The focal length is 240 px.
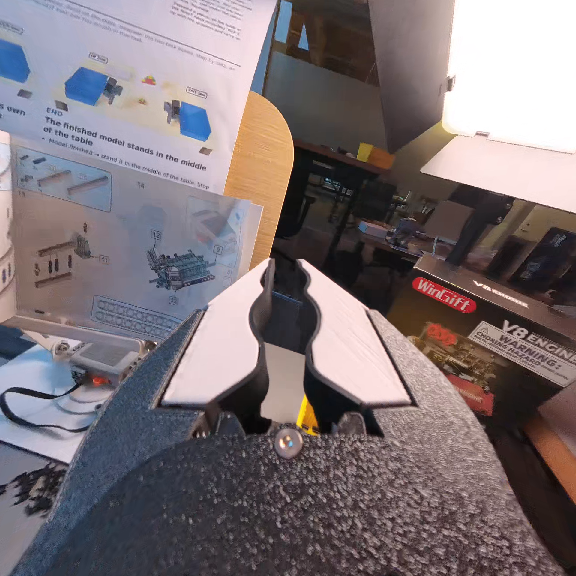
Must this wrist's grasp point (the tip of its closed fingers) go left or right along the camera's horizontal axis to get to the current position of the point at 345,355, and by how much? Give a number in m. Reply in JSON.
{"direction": "right", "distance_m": 0.018}

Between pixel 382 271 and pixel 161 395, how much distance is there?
2.976 metres

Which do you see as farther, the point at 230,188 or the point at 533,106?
the point at 533,106

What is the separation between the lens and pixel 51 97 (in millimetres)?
181

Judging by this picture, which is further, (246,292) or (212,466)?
(246,292)

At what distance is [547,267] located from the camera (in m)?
1.364

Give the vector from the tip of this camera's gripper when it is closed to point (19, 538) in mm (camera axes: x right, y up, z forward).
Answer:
(-225, -224, 49)

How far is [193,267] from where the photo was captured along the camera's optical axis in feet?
0.643

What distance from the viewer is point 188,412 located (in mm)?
62

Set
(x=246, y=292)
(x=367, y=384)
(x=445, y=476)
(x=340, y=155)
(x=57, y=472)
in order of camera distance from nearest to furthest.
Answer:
(x=445, y=476), (x=367, y=384), (x=246, y=292), (x=57, y=472), (x=340, y=155)

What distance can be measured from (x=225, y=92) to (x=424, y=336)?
345 millimetres

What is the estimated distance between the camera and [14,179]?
0.592ft

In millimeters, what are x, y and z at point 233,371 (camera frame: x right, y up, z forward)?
(-16, -25, 72)

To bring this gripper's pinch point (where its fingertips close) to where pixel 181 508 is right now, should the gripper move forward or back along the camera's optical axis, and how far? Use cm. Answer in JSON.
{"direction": "back", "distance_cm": 11.0}

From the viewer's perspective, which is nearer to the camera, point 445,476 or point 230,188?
point 445,476

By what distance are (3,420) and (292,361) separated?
369mm

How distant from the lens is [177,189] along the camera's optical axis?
0.188 metres

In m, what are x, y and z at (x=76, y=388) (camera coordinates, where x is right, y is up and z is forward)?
(-0.255, -0.121, 0.291)

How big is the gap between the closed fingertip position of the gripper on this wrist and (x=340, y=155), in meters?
1.372

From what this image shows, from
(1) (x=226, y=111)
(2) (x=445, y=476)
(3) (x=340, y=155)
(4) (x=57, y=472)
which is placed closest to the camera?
(2) (x=445, y=476)

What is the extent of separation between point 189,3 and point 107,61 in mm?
82

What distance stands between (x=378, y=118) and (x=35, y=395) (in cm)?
374.7

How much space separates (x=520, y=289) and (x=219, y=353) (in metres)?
1.991

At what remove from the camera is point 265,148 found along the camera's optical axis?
0.204m

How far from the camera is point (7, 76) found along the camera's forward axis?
17.7 cm

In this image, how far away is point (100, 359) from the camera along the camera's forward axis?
0.996ft

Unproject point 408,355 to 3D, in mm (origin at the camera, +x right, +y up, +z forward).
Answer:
(39, -22, 77)
